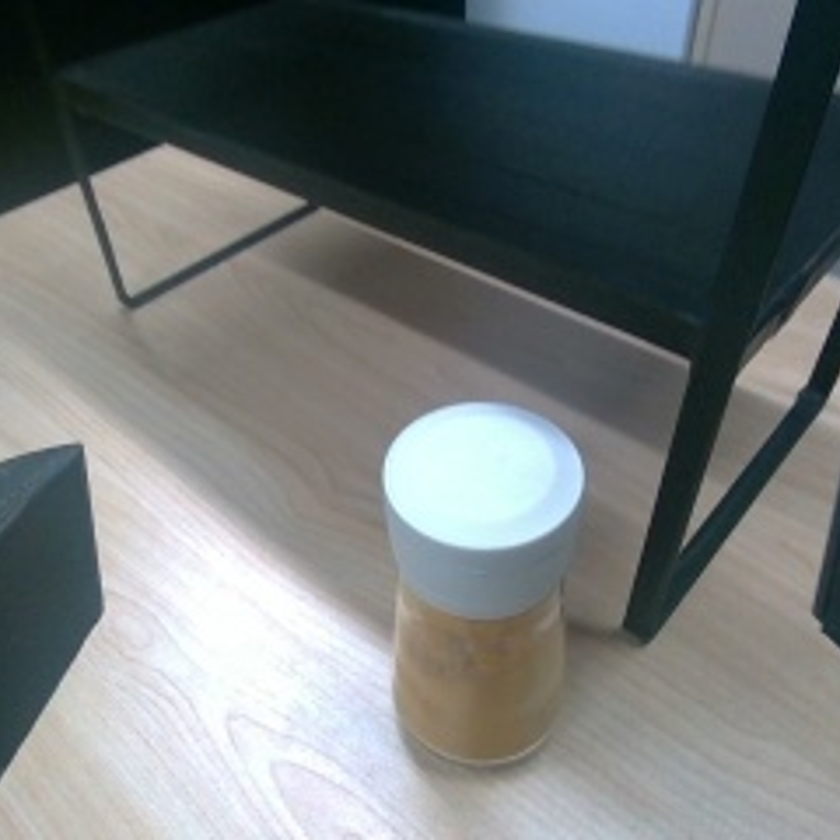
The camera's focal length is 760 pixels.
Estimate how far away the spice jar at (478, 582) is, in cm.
24.5
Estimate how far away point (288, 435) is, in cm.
47.3
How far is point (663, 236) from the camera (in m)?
0.282
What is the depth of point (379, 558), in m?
0.400
